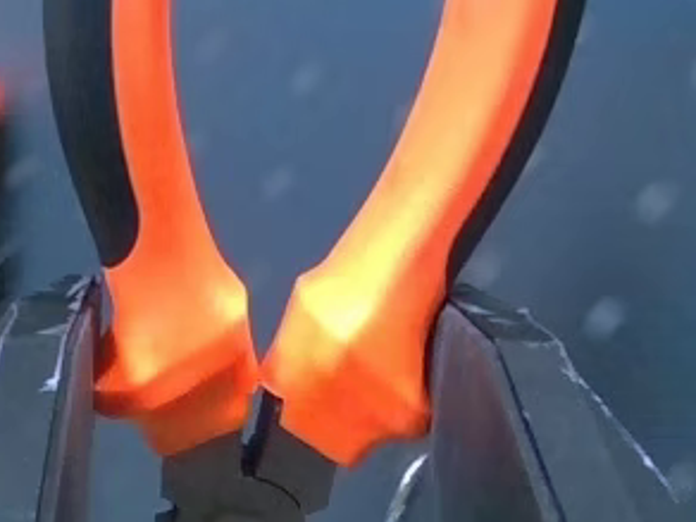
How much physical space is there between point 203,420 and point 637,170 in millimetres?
98

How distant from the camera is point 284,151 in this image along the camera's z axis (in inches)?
8.32

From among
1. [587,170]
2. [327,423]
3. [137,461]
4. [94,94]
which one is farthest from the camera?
[137,461]

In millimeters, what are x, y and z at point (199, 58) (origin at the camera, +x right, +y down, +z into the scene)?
(-35, -47, 215)

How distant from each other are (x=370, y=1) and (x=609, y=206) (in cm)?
6.2

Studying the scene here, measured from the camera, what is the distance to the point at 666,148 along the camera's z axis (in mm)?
180

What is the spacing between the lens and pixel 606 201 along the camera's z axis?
186mm

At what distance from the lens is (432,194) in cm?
12.2

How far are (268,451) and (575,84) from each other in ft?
0.309

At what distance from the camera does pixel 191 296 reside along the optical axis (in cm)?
12.0

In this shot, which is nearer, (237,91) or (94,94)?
(94,94)

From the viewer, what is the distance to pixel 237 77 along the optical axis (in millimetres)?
212

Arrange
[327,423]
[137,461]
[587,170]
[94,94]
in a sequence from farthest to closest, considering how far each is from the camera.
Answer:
[137,461]
[587,170]
[327,423]
[94,94]

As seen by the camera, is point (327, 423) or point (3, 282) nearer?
point (327, 423)

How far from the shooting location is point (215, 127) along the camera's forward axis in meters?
0.217

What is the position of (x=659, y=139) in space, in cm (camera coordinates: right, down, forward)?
(5.5, -2.2, 18.0)

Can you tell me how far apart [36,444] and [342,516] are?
0.140m

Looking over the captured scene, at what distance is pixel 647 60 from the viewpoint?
0.583 ft

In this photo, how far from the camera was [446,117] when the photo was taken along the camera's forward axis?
119mm

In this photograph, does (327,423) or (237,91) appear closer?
(327,423)

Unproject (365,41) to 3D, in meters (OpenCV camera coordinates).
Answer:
(0.003, -0.045, 0.198)

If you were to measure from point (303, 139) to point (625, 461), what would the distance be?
121 millimetres
